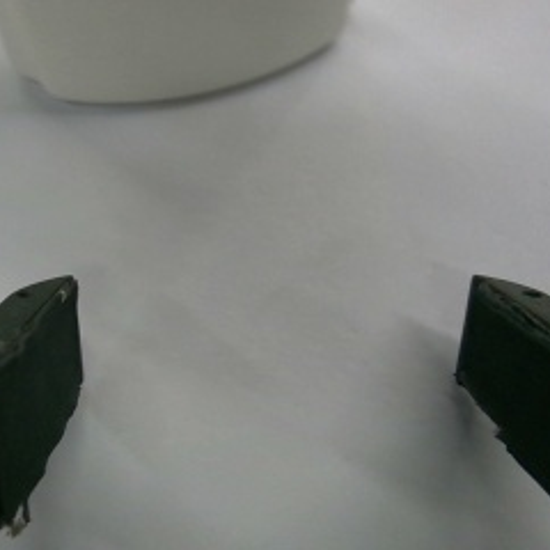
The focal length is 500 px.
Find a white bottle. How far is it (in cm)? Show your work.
Pixel: (140, 56)
Opposite edges: (10, 51), (315, 51)
Span in pixels = 315 - 10 = 305 px
Physical span ≈ 8.9 cm
Depth = focal length * physical span / span in pixels = 500 * 8.9 / 305 = 14.6 cm
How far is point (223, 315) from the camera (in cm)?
11.4
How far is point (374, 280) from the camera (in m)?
0.117
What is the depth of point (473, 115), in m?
0.137
